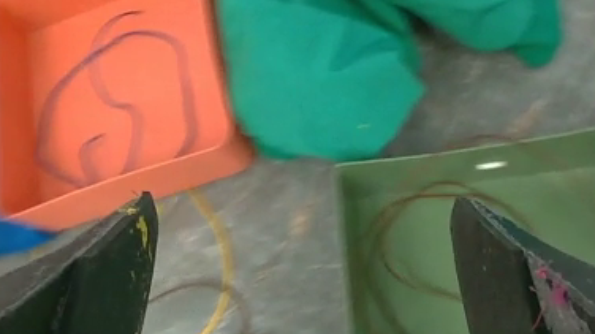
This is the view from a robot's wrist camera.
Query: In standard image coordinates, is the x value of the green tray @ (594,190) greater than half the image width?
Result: Yes.
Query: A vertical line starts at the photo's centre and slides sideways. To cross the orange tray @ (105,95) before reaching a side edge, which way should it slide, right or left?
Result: Left.
